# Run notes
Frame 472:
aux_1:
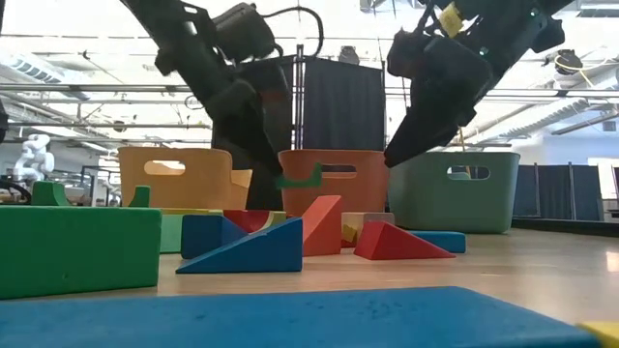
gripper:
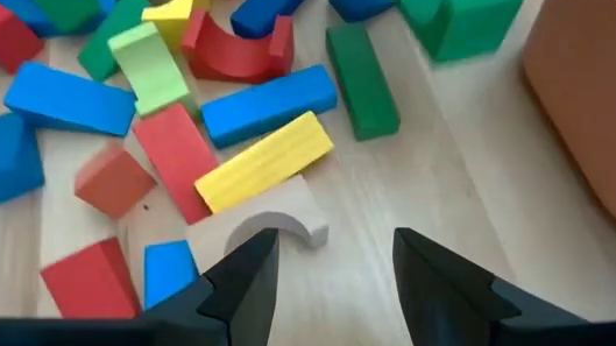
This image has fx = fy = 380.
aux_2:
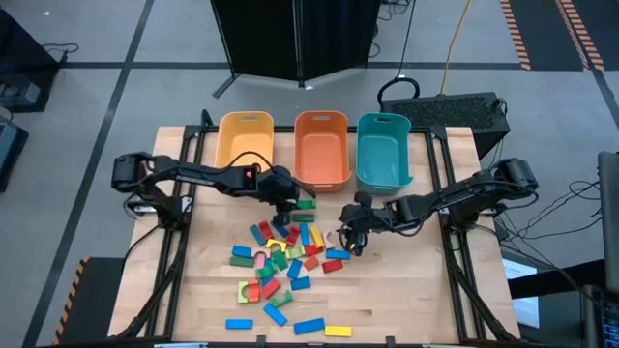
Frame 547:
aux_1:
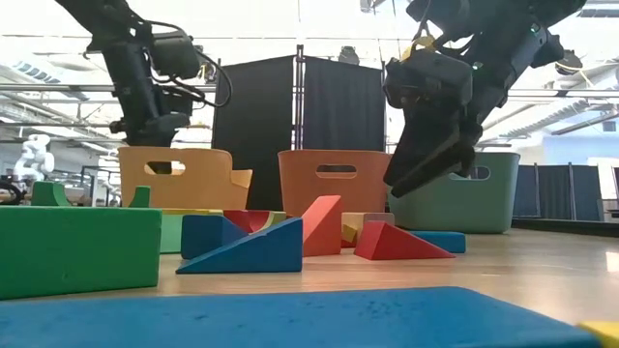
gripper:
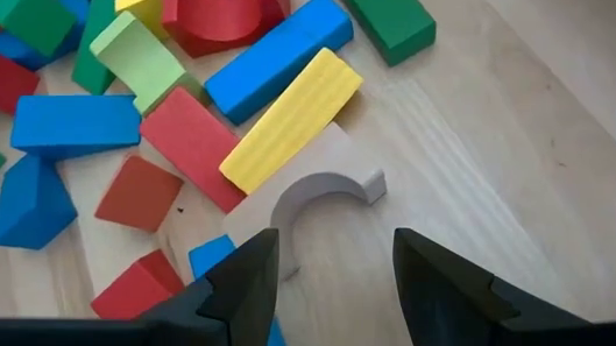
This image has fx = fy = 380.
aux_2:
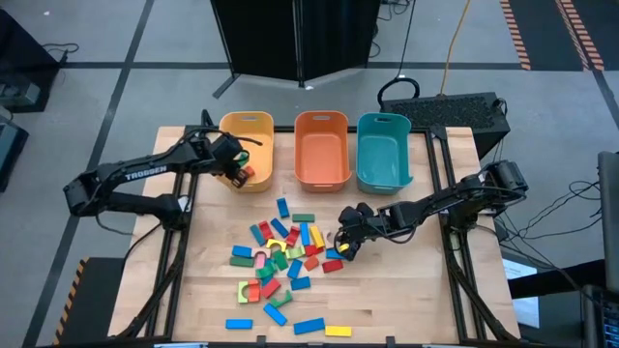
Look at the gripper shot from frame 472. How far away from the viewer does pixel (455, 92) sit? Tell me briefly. The camera is 22.7 cm from pixel (455, 92).
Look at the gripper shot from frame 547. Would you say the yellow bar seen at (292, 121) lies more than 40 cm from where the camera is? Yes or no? no
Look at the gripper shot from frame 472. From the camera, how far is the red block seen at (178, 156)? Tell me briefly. 19.6 cm from the camera.
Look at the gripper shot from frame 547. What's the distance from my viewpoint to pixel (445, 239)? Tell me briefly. About 15.0 cm from the camera.
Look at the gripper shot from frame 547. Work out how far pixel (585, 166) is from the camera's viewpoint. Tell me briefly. About 14.5 cm from the camera.
